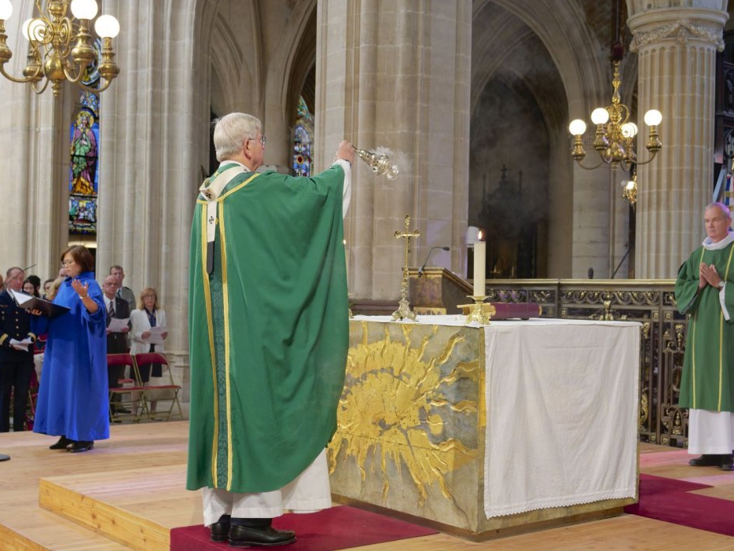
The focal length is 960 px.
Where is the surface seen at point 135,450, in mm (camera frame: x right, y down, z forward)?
(-1661, 1258, 6822)

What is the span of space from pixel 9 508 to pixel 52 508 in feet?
0.76

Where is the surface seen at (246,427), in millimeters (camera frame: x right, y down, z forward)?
(-464, 586, 3665)

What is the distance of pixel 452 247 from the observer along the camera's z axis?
348 inches

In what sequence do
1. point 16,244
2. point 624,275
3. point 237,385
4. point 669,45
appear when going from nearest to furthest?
point 237,385 < point 669,45 < point 16,244 < point 624,275

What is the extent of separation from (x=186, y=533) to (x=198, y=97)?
10469mm

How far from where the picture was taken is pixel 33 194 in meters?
17.1

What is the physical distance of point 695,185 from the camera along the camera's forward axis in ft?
41.0

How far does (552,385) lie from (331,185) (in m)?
1.32

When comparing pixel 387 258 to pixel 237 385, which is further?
pixel 387 258

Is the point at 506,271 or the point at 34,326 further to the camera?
the point at 506,271

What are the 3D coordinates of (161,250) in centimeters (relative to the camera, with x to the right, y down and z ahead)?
(-279, -34, 1294)

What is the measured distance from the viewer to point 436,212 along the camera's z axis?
8.73 m

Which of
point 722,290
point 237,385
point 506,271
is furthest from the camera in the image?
point 506,271

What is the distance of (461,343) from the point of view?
13.3ft

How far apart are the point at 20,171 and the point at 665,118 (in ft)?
36.4

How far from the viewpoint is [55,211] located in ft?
56.1

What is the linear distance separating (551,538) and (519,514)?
0.17 m

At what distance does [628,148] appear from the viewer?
13.6 meters

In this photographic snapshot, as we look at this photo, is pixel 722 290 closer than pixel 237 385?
No

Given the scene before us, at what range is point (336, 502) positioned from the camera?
15.3 feet

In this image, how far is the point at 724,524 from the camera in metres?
4.38

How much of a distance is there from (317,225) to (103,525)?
1.98 meters
